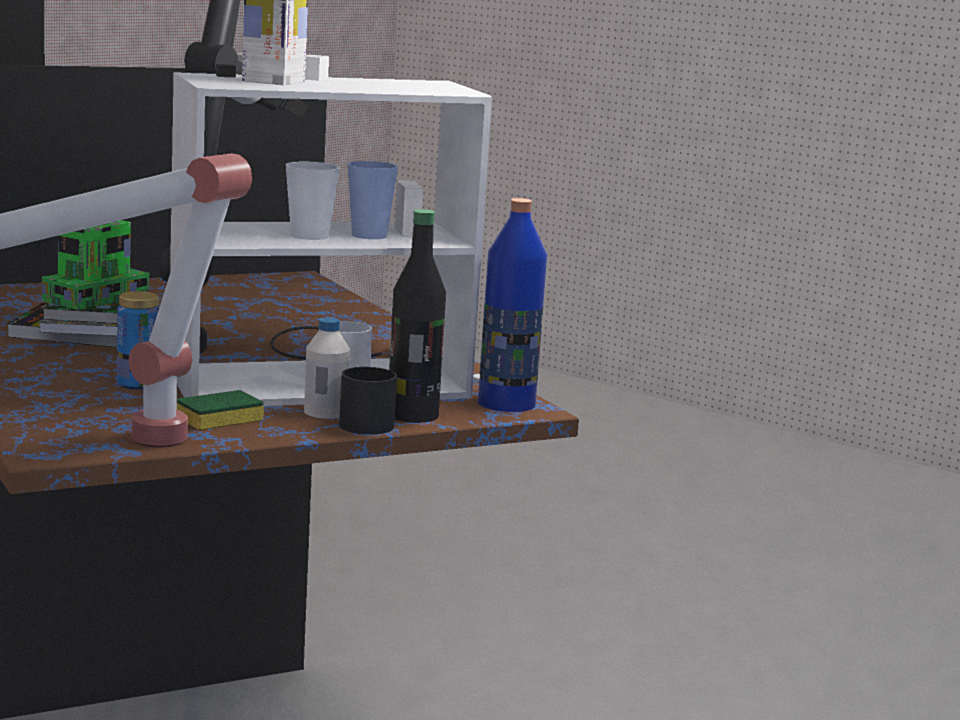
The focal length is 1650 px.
The distance separating the jar at (133, 330) and the bottle at (418, 328) is roughly 0.43 m.
From the image, the width of the cup at (371, 197) is estimated at 0.06 m.
The depth of the box at (91, 291) is 2.65 m.
The depth of the bottle at (418, 328) is 2.33 m.
